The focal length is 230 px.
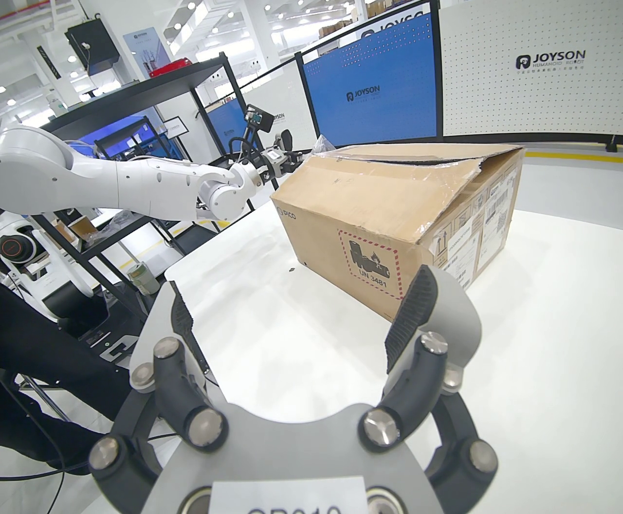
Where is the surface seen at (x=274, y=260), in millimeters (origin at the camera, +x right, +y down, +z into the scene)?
(-56, -8, 570)

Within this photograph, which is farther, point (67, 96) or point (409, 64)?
point (67, 96)

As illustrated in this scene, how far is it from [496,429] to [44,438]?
42.97 inches

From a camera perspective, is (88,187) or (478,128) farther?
(478,128)

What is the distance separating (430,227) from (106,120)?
1133 millimetres

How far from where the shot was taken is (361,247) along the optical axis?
28.8cm

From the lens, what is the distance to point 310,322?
0.398 m

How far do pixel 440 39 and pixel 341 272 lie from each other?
7.675ft

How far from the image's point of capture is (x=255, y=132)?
47.3 centimetres

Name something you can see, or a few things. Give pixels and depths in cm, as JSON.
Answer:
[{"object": "white table", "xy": [228, 278], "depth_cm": 57.8}, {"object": "cardboard box", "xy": [390, 209], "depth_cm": 25.5}]

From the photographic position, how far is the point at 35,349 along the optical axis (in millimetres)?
628

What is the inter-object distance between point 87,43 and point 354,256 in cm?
467.6

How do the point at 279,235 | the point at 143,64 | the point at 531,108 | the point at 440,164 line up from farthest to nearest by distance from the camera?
1. the point at 143,64
2. the point at 531,108
3. the point at 279,235
4. the point at 440,164

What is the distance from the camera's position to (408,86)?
192.1cm

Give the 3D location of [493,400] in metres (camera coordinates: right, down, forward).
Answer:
(0.210, 0.141, 0.237)

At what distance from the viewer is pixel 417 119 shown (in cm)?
206.9

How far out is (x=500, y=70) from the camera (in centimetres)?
145.7

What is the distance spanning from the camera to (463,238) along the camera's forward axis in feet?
0.872
